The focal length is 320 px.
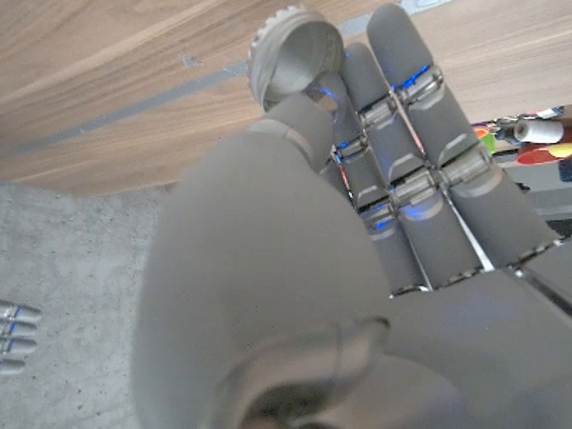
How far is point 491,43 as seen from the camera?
0.280 m

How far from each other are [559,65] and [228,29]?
0.337 metres

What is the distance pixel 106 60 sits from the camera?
0.338 m

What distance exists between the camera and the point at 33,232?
0.688m

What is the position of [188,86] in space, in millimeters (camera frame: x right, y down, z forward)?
(-104, -128, 360)

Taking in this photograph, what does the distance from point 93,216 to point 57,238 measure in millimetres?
75

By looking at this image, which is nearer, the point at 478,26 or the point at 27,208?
the point at 478,26

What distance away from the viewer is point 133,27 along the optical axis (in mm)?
293

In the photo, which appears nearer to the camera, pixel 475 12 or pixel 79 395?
pixel 475 12

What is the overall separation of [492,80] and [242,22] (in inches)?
10.64

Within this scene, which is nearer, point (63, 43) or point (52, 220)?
point (63, 43)

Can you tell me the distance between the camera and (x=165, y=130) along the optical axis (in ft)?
1.469

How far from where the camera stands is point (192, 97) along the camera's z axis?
37.8cm

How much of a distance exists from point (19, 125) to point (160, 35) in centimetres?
29.8

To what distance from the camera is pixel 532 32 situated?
26.5cm

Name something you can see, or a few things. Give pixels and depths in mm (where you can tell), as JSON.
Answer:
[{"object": "bottle cap", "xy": [293, 57]}, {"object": "wooden counter", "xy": [77, 70], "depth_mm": 356}]

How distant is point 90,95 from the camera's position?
15.47 inches

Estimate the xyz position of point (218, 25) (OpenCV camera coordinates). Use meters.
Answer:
(-0.056, -0.149, 0.279)
